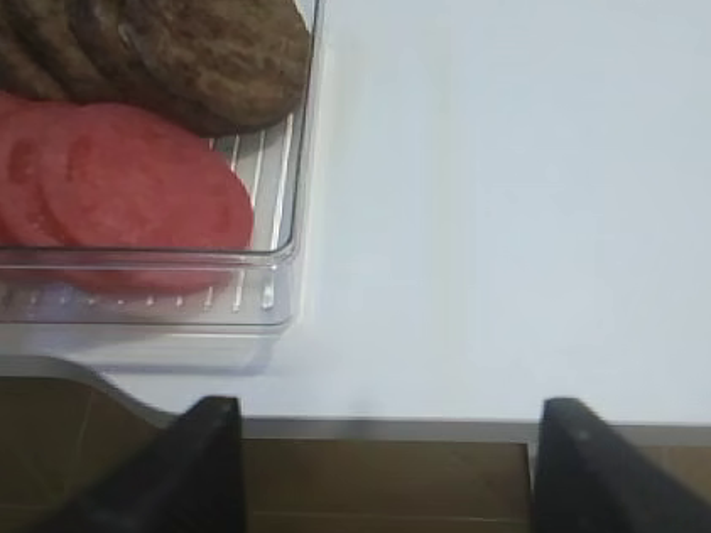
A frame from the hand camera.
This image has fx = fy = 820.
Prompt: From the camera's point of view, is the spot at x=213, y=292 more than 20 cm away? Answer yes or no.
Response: yes

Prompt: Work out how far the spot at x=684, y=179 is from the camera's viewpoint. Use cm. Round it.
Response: 35 cm

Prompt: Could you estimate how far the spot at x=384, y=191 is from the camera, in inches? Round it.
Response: 14 in

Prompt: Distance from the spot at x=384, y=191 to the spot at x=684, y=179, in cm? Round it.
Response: 13 cm

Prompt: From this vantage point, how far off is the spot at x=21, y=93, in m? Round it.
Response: 0.33 m

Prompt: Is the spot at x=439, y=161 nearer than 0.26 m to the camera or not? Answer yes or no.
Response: no

